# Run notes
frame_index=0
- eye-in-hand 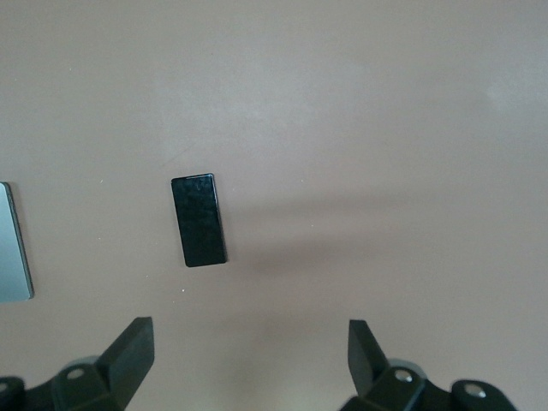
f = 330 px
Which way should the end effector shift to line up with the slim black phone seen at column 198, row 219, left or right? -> Left
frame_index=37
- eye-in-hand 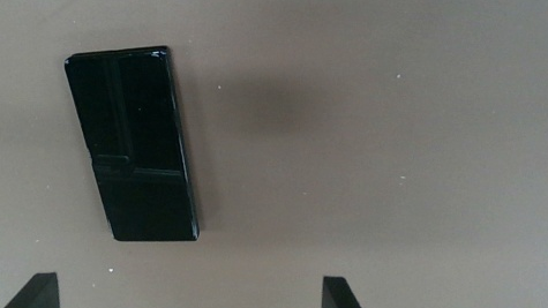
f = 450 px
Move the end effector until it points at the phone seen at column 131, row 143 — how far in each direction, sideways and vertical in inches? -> Left 2.1 inches and up 1.1 inches
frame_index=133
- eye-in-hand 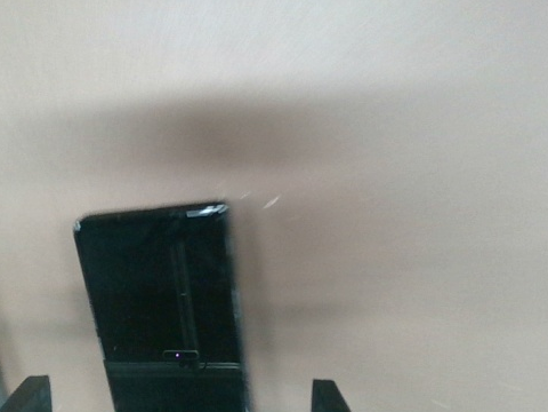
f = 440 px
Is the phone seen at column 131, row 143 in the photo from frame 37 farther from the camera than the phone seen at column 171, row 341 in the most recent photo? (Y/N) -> Y
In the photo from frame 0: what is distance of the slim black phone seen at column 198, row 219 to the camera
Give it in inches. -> 22.3 inches
